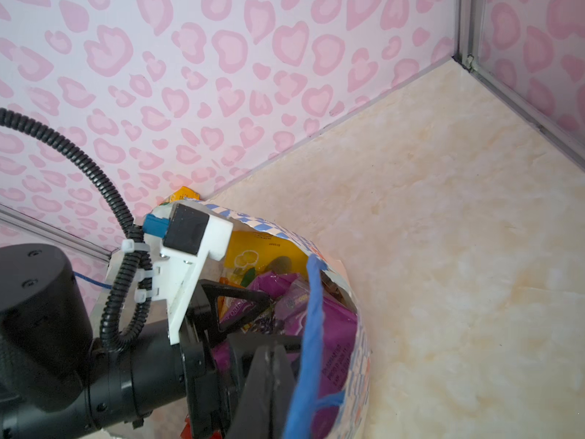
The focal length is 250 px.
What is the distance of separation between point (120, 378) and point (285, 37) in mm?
544

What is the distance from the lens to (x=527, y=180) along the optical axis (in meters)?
0.372

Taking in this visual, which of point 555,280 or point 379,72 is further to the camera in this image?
point 379,72

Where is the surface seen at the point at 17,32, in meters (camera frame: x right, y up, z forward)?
(-0.487, 0.311, 0.387)

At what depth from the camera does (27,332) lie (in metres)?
0.103

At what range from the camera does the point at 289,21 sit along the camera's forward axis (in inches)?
17.95

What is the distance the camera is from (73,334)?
0.412ft

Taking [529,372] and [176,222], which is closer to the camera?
[176,222]

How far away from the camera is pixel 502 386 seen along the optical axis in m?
0.289

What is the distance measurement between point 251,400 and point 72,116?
27.64 inches

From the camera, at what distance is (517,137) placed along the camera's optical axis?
0.404 metres

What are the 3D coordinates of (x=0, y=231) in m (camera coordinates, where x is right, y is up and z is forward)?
(-0.851, -0.032, 0.627)

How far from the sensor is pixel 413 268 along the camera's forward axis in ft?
1.252

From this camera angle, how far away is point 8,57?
40.8 centimetres

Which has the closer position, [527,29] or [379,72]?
[527,29]

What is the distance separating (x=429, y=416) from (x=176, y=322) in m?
0.314

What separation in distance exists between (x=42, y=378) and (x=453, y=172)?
515 millimetres

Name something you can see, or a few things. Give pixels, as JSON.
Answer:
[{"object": "blue cord", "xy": [313, 322]}]
